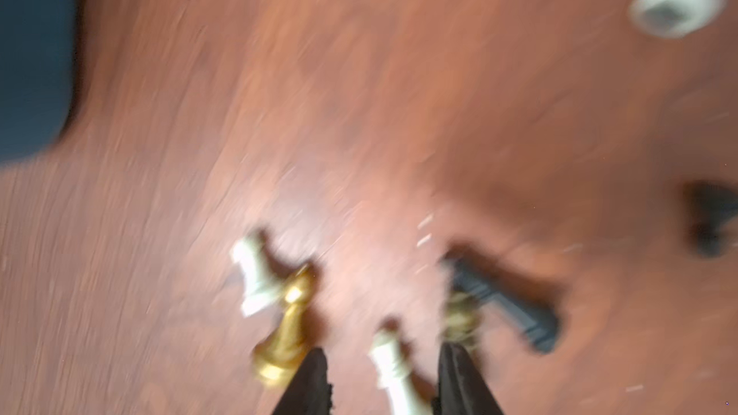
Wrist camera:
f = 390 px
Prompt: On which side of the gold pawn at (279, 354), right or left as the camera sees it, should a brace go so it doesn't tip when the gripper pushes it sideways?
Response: left

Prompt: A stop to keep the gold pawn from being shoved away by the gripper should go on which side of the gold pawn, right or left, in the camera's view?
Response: left

